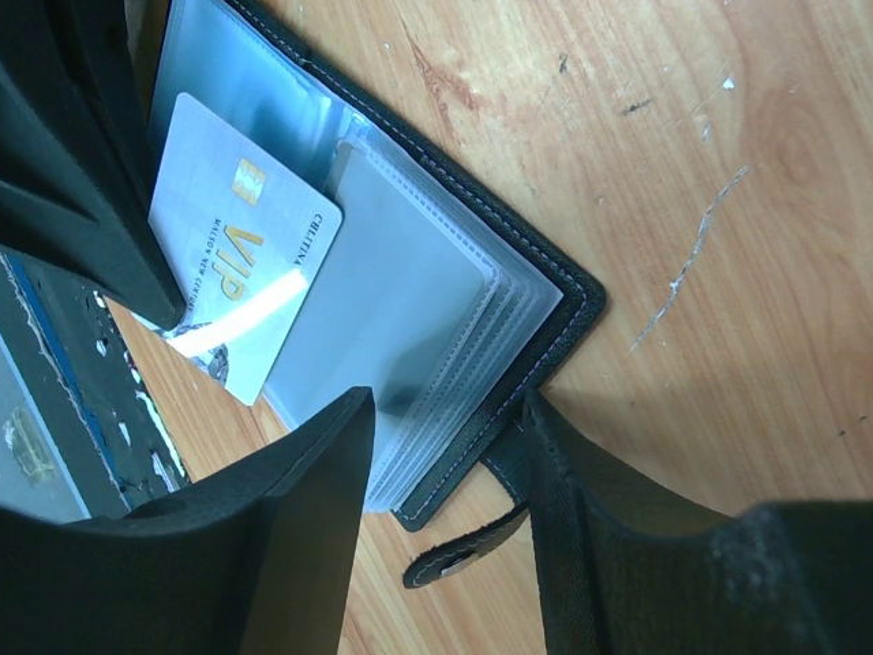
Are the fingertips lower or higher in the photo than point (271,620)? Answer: higher
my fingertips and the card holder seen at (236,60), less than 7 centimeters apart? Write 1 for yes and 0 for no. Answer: 0
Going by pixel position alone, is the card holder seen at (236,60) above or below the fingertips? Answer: above
